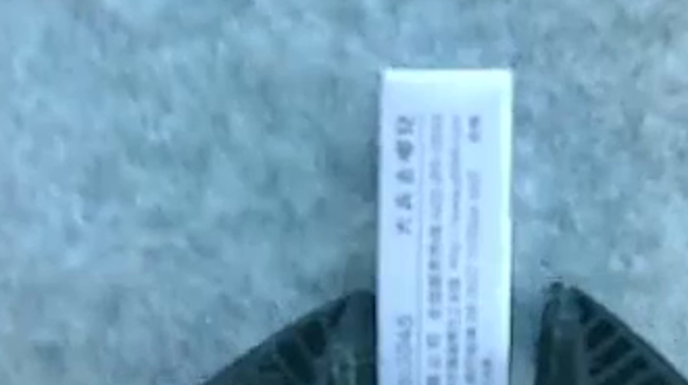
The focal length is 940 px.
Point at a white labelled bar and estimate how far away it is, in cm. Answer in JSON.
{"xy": [447, 232], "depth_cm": 11.2}
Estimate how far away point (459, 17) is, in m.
0.125
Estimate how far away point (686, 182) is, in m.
0.122
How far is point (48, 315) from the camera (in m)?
0.134
